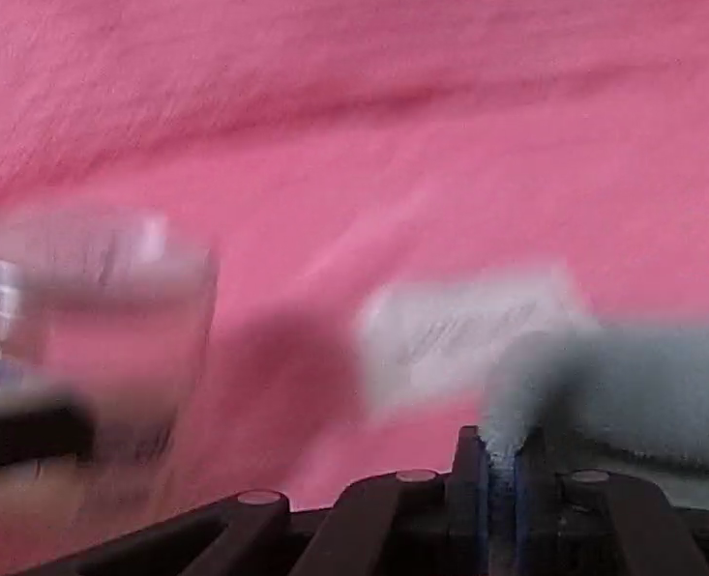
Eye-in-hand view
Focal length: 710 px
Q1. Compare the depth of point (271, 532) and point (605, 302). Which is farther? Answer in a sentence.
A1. In terms of distance to the camera, between point (271, 532) and point (605, 302) the larger belongs to point (605, 302).

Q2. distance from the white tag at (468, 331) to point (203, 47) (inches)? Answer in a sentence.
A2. Measured in 3D, the distance from the white tag at (468, 331) to point (203, 47) is 11.3 inches.

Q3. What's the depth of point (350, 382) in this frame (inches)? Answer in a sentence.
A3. Point (350, 382) has a depth from the camera of 11.0 inches.

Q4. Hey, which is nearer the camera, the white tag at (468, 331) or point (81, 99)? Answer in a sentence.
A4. Between the white tag at (468, 331) and point (81, 99), the one closer to the camera is the white tag at (468, 331).

